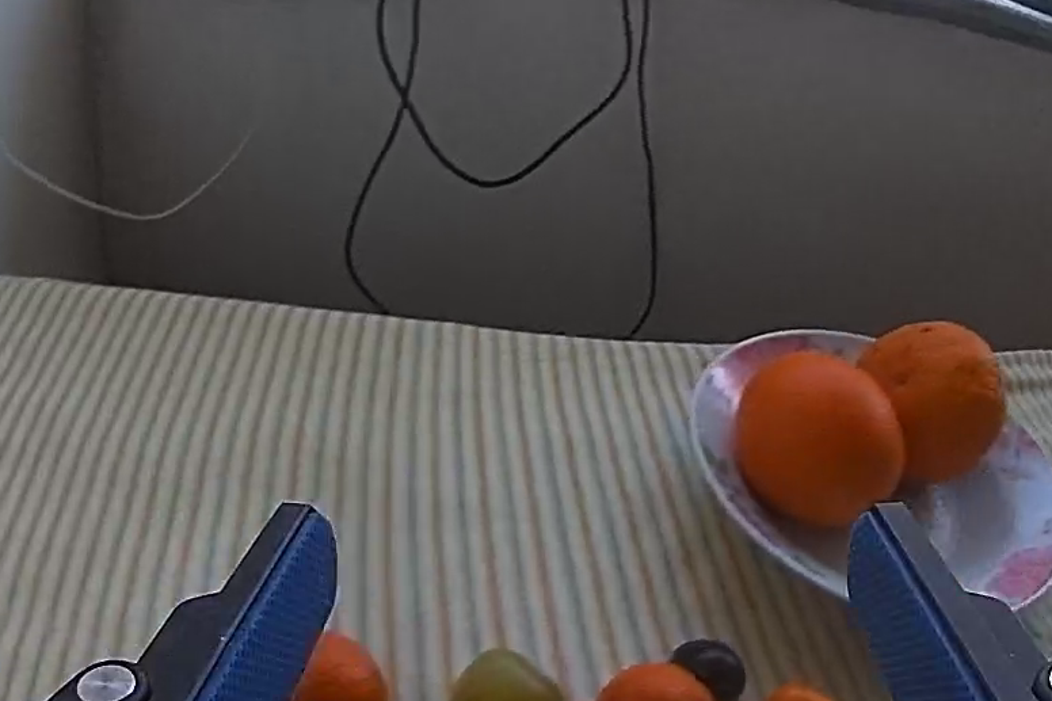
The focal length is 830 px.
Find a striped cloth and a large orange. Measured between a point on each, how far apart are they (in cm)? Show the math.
Striped cloth: pixel (69, 460), depth: about 28.1 cm
Large orange: pixel (815, 423), depth: about 30.1 cm
Gap across the image: about 29.3 cm
Depth gap = 30.1 - 28.1 = 2.0 cm
Straight-line distance = sqrt(gap across the image^2 + depth gap^2) = sqrt(29.3^2 + 2.0^2) = 29.4 cm
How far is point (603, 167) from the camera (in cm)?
59.1
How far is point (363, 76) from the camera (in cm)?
52.8
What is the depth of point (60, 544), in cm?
24.8
